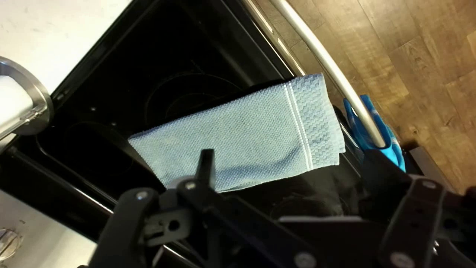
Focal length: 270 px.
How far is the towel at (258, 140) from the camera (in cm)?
55.1
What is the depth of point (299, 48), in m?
1.360
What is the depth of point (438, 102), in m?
1.557
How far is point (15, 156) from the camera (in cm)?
59.6
